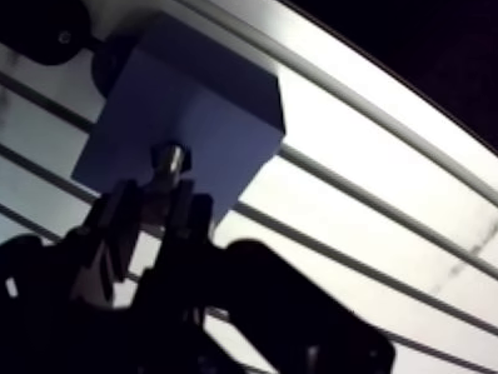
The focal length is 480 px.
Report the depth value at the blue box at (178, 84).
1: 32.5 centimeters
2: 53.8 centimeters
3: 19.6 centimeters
3
